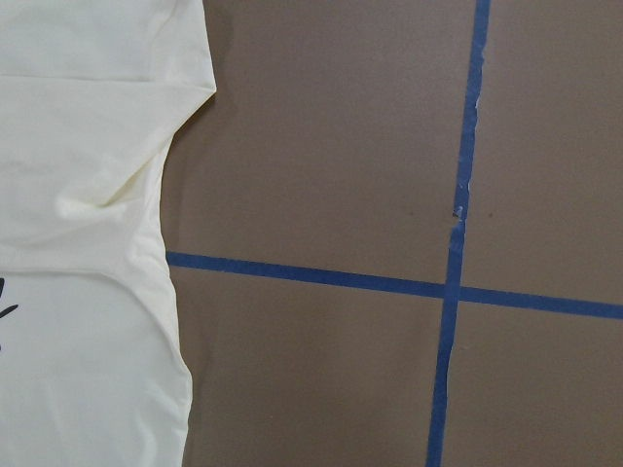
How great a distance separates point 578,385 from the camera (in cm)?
30.6

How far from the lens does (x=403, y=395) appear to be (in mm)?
312

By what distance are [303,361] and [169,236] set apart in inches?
5.23

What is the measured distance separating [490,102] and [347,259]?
0.152 meters

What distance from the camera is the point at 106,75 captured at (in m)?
0.343

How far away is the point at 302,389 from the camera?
12.49 inches

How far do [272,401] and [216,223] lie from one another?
0.437 ft

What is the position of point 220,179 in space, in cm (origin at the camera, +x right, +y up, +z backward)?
(-6.8, 3.9, -33.1)

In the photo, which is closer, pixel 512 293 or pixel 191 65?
pixel 512 293

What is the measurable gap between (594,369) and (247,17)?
35.3 cm

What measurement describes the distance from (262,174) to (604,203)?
24.2 cm

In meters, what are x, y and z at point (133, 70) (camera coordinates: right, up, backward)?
(-0.136, 0.123, -0.341)

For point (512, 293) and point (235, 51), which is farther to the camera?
point (235, 51)

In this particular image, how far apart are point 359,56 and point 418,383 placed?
0.781ft

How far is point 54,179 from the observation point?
33.7cm

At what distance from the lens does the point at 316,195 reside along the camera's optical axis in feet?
1.069

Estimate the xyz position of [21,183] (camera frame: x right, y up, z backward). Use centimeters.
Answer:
(-21.8, 3.7, -33.7)

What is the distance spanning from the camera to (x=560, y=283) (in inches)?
12.24

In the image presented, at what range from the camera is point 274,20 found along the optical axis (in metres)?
0.337

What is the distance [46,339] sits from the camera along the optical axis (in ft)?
1.069

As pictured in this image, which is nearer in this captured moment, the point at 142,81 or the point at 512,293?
the point at 512,293
